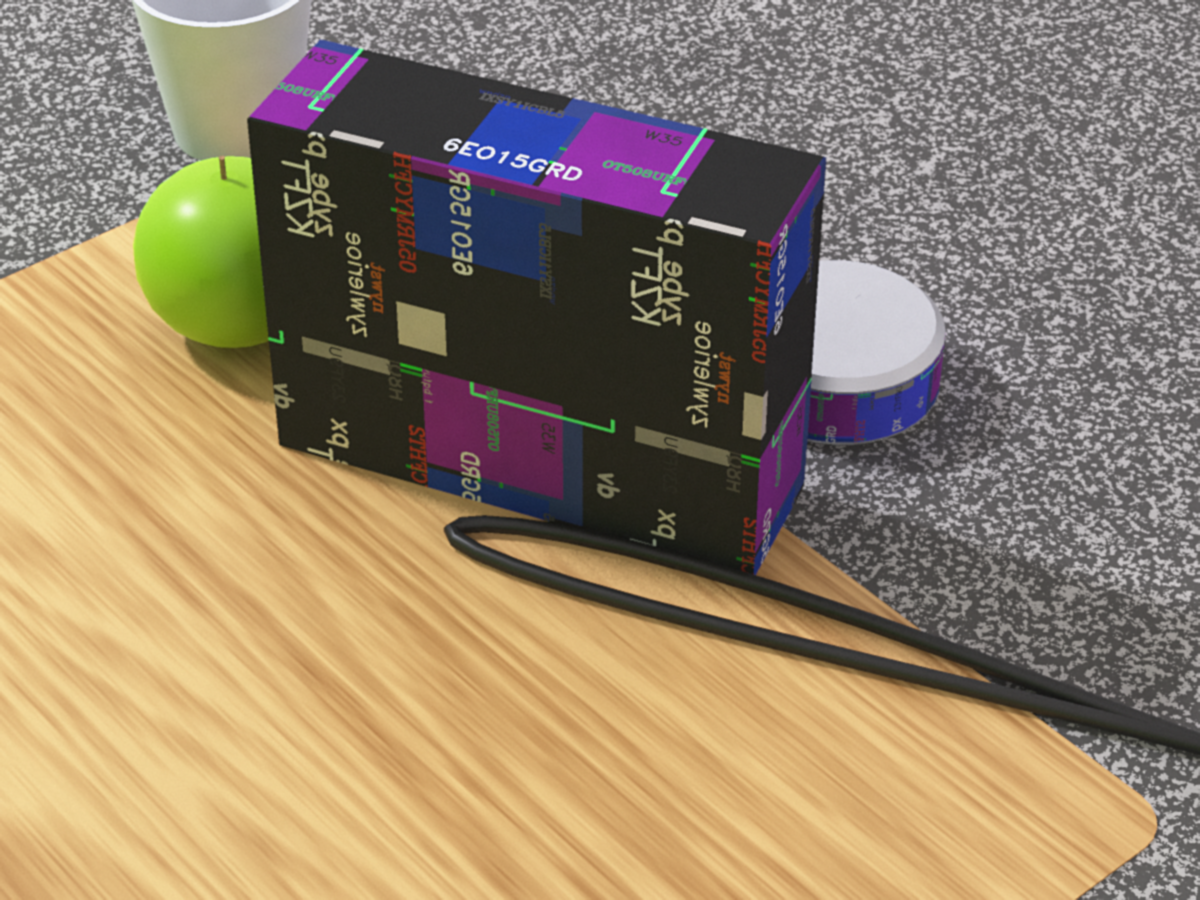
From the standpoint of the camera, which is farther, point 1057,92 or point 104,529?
point 1057,92

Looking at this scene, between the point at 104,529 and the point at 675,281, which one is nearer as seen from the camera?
the point at 675,281

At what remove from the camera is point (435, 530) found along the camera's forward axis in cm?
104.8

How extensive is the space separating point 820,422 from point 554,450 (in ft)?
0.38

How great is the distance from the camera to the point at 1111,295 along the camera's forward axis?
116.3cm

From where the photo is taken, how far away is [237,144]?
1227mm

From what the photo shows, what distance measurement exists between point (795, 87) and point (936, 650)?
1.255ft

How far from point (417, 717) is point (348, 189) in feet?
0.63

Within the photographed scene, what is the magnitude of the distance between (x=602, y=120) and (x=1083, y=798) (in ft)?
0.97

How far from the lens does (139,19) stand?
119.8 centimetres

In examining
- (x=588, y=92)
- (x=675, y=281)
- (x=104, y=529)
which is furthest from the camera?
(x=588, y=92)

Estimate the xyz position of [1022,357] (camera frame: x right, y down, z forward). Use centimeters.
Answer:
(17.6, -3.8, 113.1)

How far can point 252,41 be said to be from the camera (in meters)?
1.19

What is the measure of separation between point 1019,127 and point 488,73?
0.824ft

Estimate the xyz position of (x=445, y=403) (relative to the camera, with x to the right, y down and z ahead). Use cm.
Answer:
(-5.9, -1.8, 103.3)

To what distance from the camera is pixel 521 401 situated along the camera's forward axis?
101.7 cm

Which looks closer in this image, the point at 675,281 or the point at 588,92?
the point at 675,281

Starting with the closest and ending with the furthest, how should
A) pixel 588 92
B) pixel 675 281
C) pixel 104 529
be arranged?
pixel 675 281, pixel 104 529, pixel 588 92

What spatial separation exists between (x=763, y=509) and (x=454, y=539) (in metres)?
0.12

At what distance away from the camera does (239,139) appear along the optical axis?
1.23 metres

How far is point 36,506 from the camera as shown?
105.8 cm

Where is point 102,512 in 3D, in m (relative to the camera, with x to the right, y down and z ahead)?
(-0.193, 0.024, 1.055)

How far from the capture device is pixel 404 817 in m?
0.94
